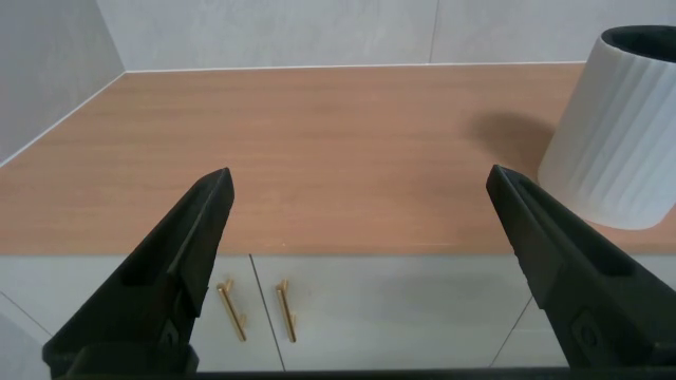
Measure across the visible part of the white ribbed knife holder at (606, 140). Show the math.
Real size ~ 22.7 cm
Edge pixels: (606, 31), (606, 225)
Apparent size = 225 - 31 = 194 px
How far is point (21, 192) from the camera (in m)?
0.510
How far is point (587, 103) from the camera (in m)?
0.384
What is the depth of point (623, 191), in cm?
39.2
